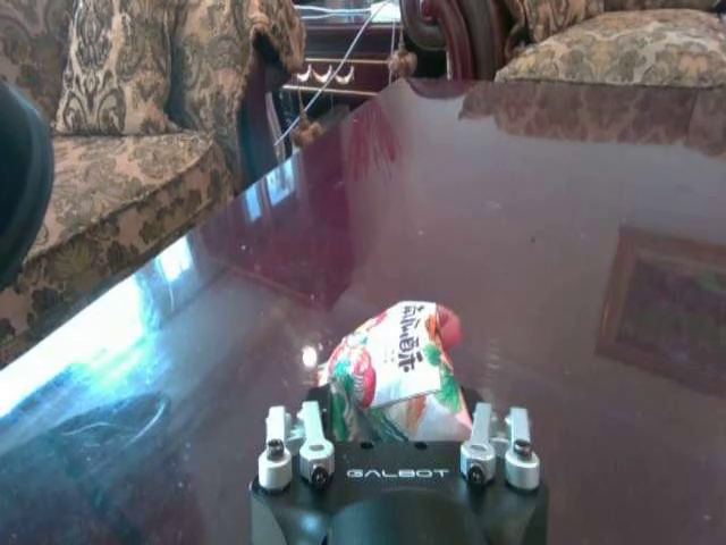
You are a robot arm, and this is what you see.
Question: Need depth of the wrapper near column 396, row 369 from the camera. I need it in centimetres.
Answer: I'd say 16.0 centimetres.

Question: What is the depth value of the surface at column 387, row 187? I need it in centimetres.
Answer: Roughly 45.8 centimetres.

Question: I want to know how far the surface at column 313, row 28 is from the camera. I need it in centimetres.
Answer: Somewhere near 141.9 centimetres.

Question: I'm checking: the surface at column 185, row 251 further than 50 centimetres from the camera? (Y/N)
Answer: N

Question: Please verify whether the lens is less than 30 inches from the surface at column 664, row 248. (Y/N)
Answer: Y

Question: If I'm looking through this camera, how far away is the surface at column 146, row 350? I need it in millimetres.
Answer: I'd estimate 307 millimetres.

